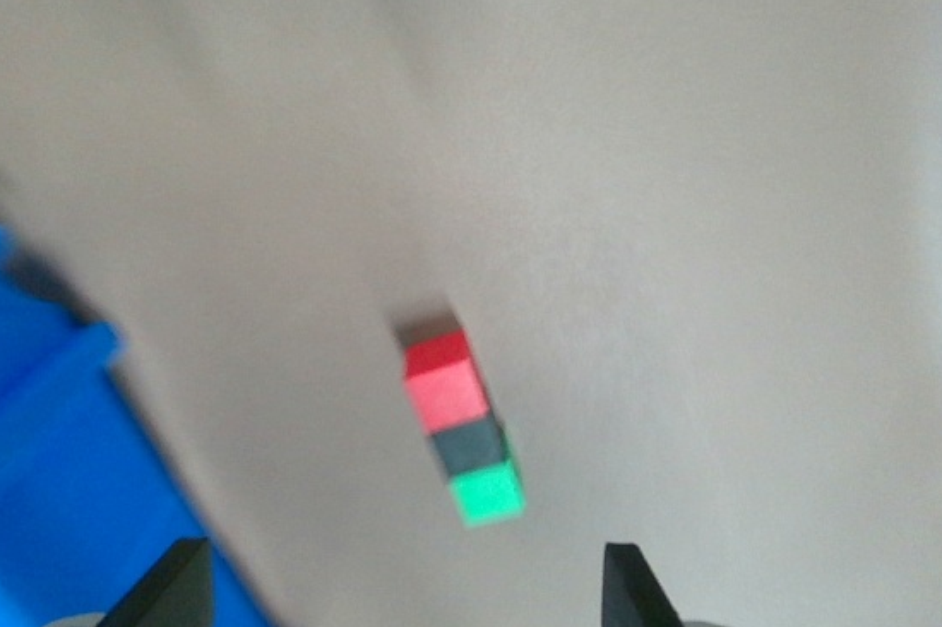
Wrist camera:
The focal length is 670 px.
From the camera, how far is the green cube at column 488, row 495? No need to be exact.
0.36 m
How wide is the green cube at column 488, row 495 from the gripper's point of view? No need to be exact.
0.04 m
